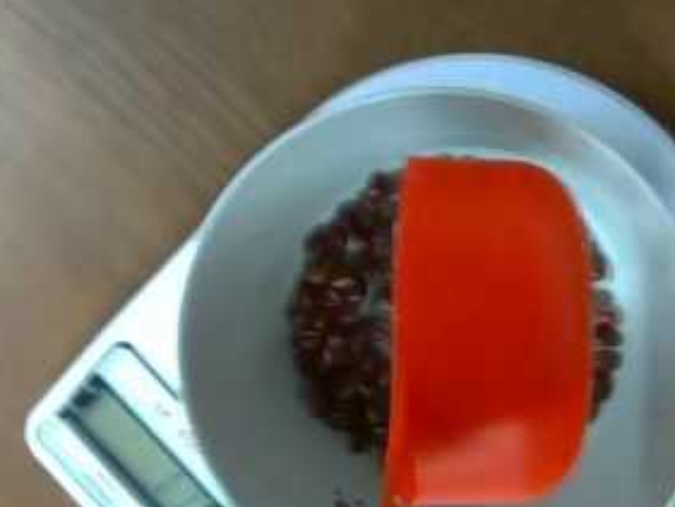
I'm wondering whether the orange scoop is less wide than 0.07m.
Yes

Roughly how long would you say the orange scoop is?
0.054m

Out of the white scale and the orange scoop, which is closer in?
The orange scoop

